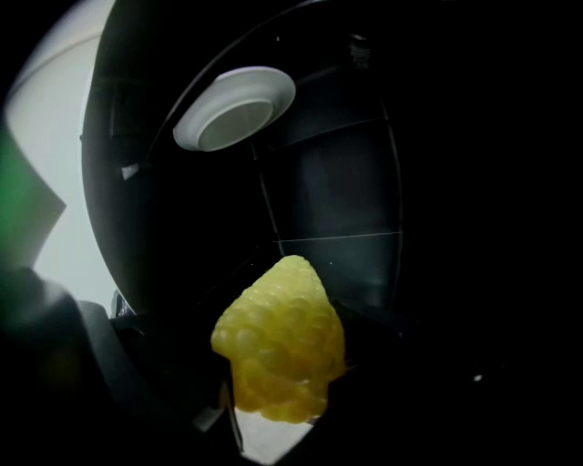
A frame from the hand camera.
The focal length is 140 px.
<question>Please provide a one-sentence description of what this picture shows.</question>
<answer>A yellow, knobbly object resembling a berry or a piece of corn appears in front of a dark, glossy background, with a round white dish-like item above it and a pale area with some green at the left edge.</answer>
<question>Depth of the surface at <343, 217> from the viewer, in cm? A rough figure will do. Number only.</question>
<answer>26</answer>
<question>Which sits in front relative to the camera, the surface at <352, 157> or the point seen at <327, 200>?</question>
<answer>surface at <352, 157></answer>
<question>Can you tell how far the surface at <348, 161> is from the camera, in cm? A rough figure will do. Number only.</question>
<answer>22</answer>
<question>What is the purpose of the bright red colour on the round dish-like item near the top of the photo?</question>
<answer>The round dish-like item is white, not bright red.</answer>
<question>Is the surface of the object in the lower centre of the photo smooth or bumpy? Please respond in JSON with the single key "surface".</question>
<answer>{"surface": "bumpy"}</answer>
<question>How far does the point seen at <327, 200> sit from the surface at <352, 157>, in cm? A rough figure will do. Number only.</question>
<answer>9</answer>
